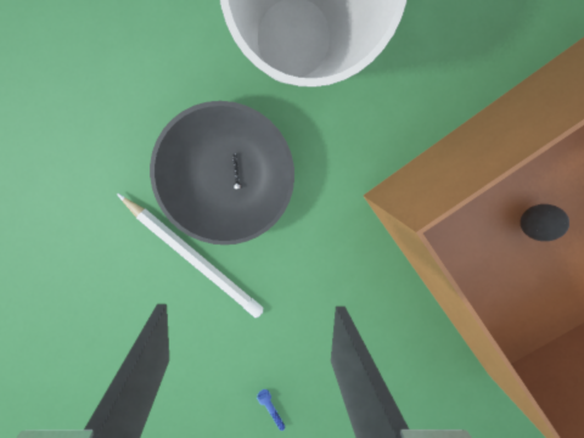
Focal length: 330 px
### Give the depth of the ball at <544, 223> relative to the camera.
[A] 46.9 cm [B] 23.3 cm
[B]

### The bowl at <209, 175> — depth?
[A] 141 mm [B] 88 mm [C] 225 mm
[C]

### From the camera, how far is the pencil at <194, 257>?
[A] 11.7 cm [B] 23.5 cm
[B]

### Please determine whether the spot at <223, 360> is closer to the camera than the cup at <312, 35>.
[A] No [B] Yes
[A]

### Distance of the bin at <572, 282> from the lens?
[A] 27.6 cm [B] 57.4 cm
[A]

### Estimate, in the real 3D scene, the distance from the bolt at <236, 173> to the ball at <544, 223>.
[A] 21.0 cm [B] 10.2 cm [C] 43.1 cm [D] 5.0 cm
[A]

